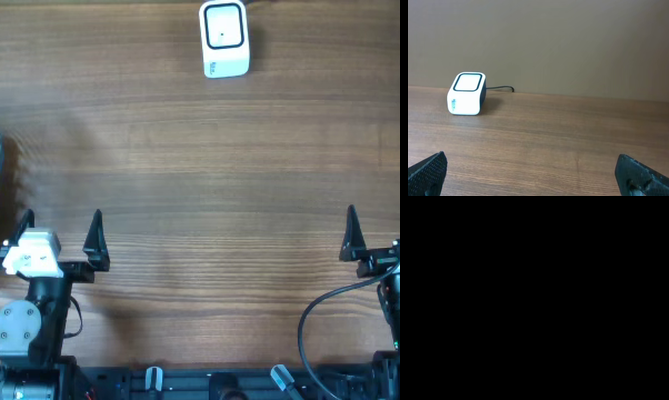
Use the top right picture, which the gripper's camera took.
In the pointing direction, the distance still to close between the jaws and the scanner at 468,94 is 14.3 in.
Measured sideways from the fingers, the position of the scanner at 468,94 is 6.8 in left.
